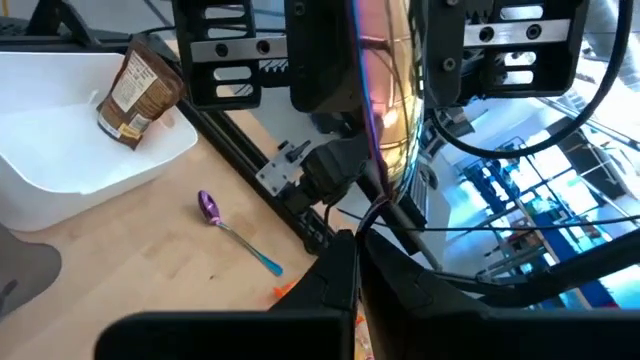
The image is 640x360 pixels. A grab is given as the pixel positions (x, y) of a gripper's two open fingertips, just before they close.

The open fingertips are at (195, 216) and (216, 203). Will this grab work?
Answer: Yes

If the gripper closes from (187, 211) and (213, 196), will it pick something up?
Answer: Yes

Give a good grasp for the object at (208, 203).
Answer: [[186, 215], [224, 205]]

